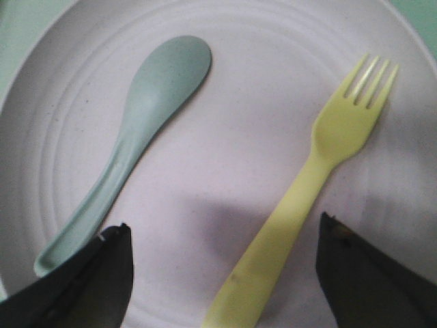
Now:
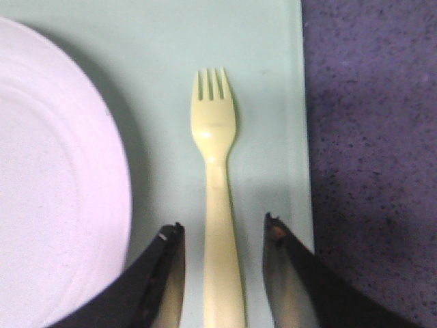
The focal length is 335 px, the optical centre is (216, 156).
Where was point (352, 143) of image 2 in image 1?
out of view
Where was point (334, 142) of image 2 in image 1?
out of view
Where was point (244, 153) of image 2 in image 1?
out of view
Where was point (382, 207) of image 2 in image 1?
out of view
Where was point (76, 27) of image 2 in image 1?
out of view
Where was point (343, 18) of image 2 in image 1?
out of view
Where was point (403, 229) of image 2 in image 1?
out of view
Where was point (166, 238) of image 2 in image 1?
on the gripper
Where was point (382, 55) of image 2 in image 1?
out of view
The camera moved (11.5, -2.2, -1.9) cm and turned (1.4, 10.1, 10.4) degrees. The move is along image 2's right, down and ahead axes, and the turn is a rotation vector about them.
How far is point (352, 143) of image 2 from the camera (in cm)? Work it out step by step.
Same point in image 1: out of view, so can't triangulate
Depth by eye: about 20.2 cm
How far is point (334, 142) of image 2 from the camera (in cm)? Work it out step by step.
Same point in image 1: out of view, so can't triangulate
Depth by eye: about 20.3 cm
